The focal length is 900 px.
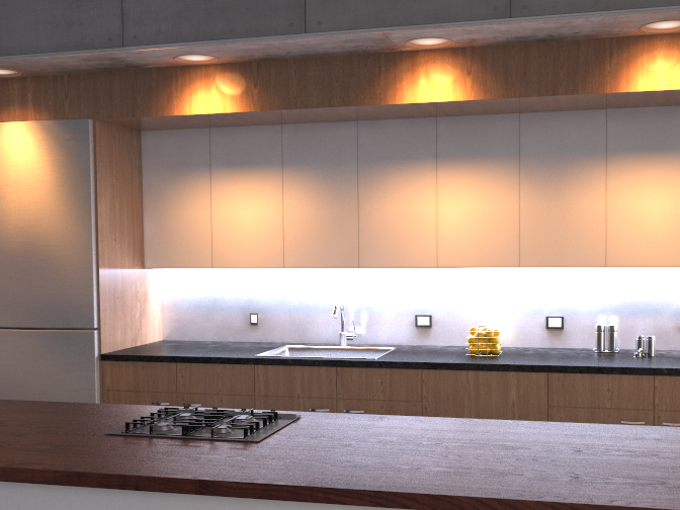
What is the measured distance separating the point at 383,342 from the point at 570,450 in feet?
8.77

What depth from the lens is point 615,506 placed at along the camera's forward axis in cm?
242

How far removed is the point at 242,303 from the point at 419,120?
169cm

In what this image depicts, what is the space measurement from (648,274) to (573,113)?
1.05 m

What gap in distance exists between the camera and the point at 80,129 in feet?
17.5

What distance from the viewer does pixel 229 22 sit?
4586 millimetres

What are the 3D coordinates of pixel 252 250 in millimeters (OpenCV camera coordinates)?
(-553, -27, 5680)

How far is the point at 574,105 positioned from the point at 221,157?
2.20 metres

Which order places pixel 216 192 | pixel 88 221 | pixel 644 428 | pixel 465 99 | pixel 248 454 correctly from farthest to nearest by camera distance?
pixel 216 192 > pixel 88 221 > pixel 465 99 > pixel 644 428 > pixel 248 454

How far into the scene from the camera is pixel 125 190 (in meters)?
5.69

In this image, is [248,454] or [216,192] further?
[216,192]

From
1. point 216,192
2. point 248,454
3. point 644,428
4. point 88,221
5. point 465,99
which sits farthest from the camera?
point 216,192

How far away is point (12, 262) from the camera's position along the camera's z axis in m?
5.45

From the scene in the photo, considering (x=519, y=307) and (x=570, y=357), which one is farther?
(x=519, y=307)

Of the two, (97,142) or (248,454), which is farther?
(97,142)

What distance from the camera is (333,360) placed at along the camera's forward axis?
497 cm

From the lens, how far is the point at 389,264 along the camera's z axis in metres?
5.44

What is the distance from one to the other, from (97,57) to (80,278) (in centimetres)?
130

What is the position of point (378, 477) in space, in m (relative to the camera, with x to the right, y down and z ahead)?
(0.12, 0.69, 2.76)

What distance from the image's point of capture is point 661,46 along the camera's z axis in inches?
176

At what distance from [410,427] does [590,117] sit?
244 cm

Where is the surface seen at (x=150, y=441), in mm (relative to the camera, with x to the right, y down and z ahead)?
(-705, 695, 3319)

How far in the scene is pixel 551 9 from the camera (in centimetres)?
415
